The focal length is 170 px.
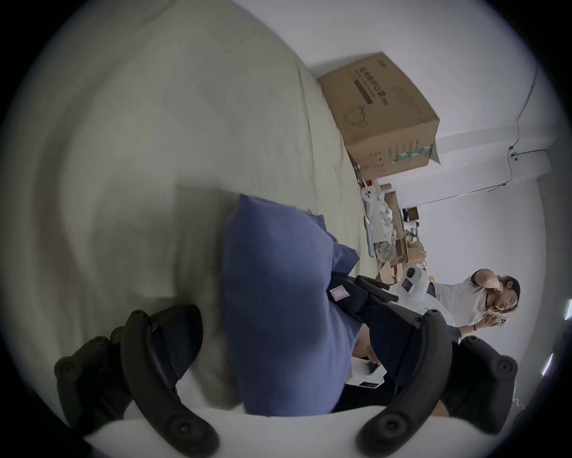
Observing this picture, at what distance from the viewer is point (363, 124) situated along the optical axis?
64.5cm

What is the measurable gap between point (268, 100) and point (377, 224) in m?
0.74

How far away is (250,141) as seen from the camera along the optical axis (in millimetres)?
144

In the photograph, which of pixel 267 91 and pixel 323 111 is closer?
pixel 267 91

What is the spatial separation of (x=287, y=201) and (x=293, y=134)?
125 mm

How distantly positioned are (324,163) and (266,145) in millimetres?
190

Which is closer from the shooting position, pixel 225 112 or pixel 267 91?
pixel 225 112

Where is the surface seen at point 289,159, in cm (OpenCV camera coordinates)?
(0.4, -8.6, 19.8)

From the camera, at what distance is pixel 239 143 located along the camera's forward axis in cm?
13.2

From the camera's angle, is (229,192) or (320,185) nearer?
(229,192)

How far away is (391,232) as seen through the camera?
85.1 cm

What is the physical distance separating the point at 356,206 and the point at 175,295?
21.32 inches

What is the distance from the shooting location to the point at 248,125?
14.6cm

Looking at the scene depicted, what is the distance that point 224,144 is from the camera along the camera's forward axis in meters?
0.12

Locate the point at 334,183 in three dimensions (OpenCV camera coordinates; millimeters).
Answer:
(104, -99, 348)

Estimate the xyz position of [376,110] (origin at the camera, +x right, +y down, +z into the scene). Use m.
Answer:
(0.428, -0.568, 0.604)

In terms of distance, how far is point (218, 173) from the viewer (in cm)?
11.0

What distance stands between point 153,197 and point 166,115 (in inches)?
2.37

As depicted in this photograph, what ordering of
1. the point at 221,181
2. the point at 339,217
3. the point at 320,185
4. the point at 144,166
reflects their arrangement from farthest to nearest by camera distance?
1. the point at 339,217
2. the point at 320,185
3. the point at 221,181
4. the point at 144,166

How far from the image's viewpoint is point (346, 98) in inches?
27.07

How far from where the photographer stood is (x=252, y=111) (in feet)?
0.51

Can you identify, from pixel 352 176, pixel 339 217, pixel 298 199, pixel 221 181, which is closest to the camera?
pixel 221 181

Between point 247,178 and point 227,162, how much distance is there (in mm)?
21
